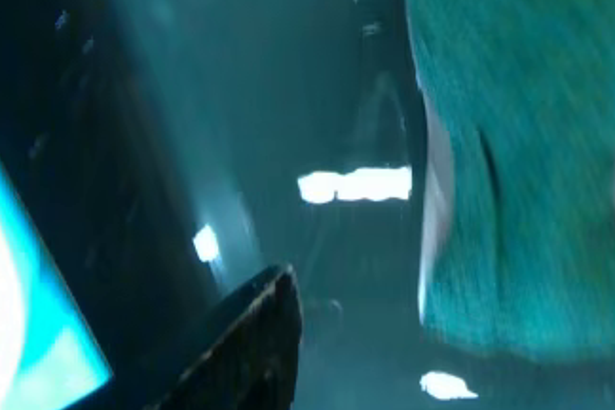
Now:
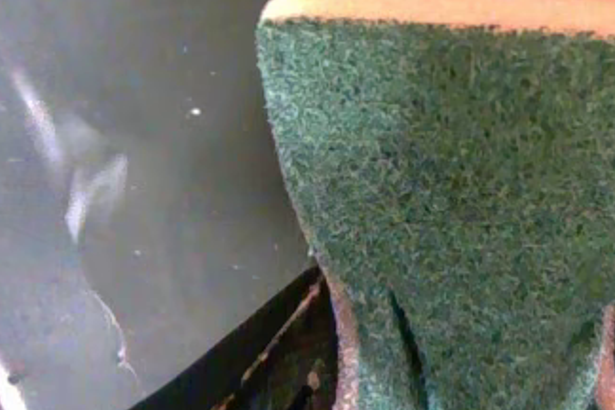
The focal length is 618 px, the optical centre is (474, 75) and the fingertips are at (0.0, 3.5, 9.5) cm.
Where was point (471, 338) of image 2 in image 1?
[531, 152]
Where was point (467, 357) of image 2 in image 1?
[528, 165]
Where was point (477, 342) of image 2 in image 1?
[535, 154]
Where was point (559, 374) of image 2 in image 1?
[590, 175]
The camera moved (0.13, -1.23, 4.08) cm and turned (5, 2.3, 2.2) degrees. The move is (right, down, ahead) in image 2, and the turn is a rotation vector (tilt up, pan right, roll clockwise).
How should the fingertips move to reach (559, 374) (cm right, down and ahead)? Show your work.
In image 1: (590, 175)
Lens distortion: small
Without the rotation = (590, 175) rotated by (-5, -2.3, -2.2) degrees = (571, 226)
Disparity in y = 226 - 374 = -148 px
Pixels from centre = 226 - 75 = 151 px
Depth = (focal length · move down - pixels from centre · move ahead) / disparity = (618 · (-1.23) - 151 · 4.08) / (-148) = (-760.14 - 616.08) / (-148) = -1376.22 / (-148) = 9.3 cm
Right of the camera = (x - centre x) · depth / focal length = (559 - 474) · 9.3 / 618 = 1.3 cm
Down from the camera = (y - centre y) · depth / focal length = (374 - 75) · 9.3 / 618 = 4.5 cm
Offset = (right, down, depth) - fingertips = (1.3, 4.5, 9.3) - (0.0, 3.5, 9.5) = (1.3, 1.0, -0.2) cm
Is that point where the fingertips would close? yes
